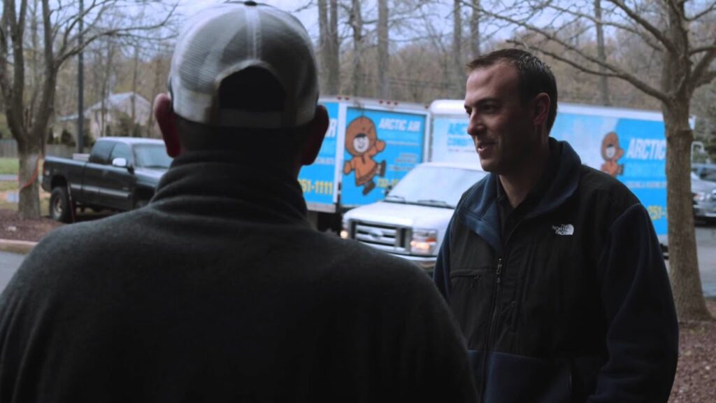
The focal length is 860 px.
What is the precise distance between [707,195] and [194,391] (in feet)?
93.6

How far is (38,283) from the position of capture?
1.28 metres

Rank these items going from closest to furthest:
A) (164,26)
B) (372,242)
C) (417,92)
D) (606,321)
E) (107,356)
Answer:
(107,356)
(606,321)
(372,242)
(164,26)
(417,92)

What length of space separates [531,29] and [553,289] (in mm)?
6450

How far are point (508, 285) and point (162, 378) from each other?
5.09ft

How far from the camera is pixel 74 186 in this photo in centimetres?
1844

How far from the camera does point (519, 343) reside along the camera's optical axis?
8.35ft

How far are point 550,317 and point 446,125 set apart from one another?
1555 cm

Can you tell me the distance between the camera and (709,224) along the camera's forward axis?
2805cm

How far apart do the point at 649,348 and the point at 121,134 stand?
187 ft

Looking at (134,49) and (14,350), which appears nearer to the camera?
(14,350)

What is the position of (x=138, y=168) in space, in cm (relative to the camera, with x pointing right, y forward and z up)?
(-434, 1702, 66)

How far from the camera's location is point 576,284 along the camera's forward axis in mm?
2514

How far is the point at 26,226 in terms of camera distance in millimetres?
16031

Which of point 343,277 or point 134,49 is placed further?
point 134,49

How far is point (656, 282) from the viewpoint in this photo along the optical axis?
246cm

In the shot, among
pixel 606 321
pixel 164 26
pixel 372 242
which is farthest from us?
pixel 164 26

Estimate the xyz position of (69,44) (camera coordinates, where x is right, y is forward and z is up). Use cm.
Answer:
(-563, 1683, 306)

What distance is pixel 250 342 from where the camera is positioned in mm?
1249

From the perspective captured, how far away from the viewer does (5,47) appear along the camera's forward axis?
1677 cm

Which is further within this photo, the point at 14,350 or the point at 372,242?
the point at 372,242

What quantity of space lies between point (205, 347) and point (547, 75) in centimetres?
184

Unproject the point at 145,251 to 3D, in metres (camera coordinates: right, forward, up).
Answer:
(-0.32, 1.28, -0.07)
